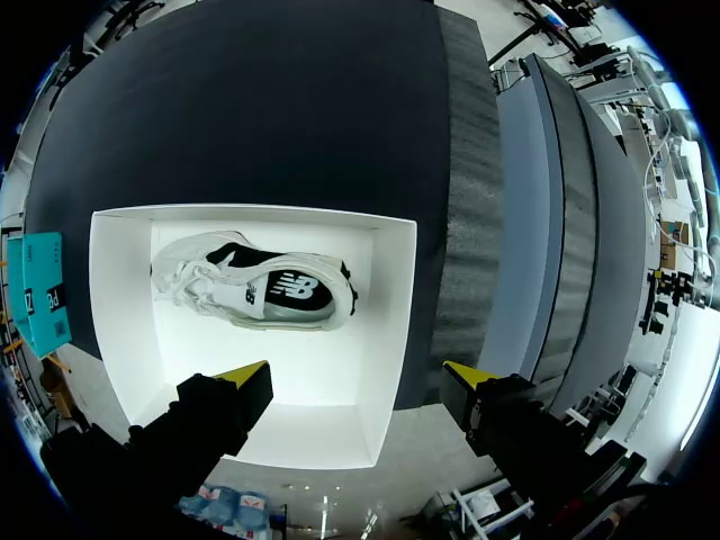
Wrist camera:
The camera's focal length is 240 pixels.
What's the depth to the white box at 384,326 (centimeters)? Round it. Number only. 27
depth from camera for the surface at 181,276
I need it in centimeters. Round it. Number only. 22
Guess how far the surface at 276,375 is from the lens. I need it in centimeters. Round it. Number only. 34
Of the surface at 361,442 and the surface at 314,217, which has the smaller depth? surface at 314,217
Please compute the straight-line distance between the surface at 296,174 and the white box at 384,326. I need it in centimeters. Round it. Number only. 24
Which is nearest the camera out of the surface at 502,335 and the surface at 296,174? surface at 296,174
